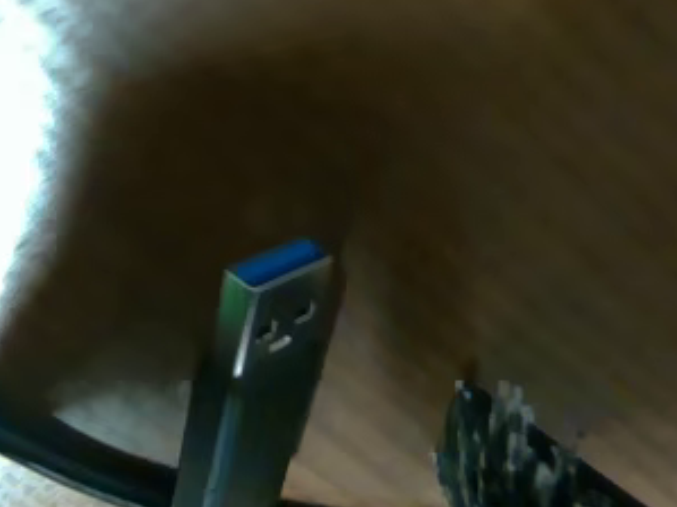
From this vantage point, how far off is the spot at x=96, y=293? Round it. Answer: Around 0.09 meters.
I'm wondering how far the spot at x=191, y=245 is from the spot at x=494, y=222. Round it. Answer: Somewhere around 0.04 meters.
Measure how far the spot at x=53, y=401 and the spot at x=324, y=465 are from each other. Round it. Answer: That's roughly 0.04 meters.
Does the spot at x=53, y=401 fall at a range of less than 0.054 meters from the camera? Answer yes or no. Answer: No.
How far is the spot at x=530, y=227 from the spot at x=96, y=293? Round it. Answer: approx 0.05 meters
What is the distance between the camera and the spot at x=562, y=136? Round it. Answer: 0.09 meters, roughly.
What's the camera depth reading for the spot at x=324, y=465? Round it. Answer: It's 0.11 meters away.
